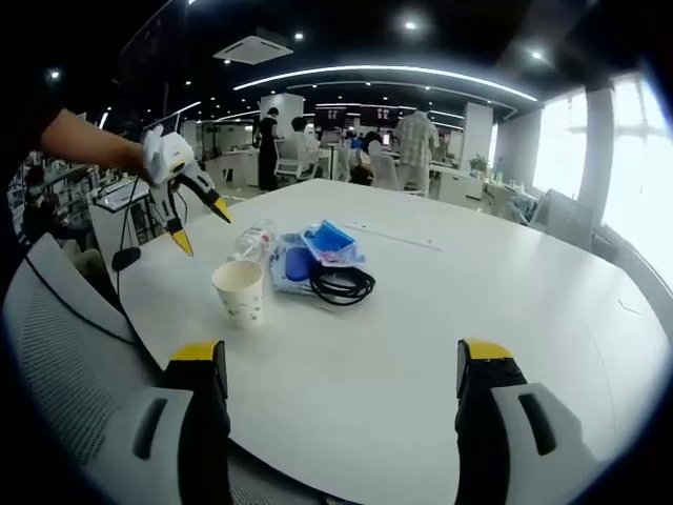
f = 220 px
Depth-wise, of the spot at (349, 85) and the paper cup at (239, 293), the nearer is the paper cup at (239, 293).
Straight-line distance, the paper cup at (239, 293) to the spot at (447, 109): 6.17 m.
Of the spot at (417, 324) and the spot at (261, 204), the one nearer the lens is the spot at (417, 324).
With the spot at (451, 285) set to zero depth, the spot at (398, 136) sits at 2.03 m.
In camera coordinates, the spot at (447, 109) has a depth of 4.38 m.
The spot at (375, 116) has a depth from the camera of 2.88 m.
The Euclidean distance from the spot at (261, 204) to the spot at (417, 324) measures 0.70 m.
